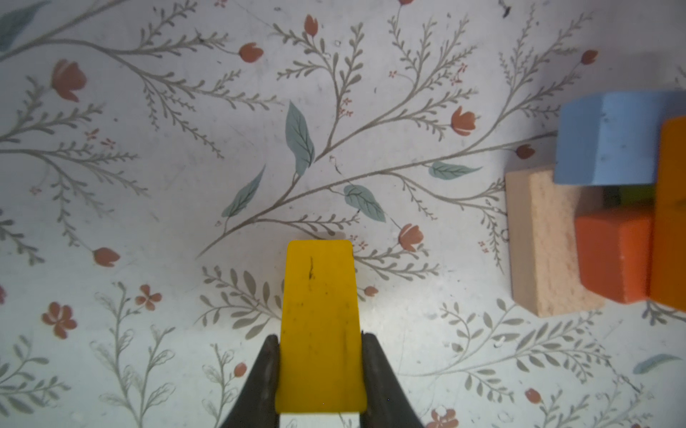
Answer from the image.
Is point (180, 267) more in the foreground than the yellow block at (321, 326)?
nope
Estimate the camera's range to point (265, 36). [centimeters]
10.3
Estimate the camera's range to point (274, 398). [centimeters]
7.7
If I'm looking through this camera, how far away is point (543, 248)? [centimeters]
9.9
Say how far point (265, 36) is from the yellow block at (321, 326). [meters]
0.113
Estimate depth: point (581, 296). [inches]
4.0
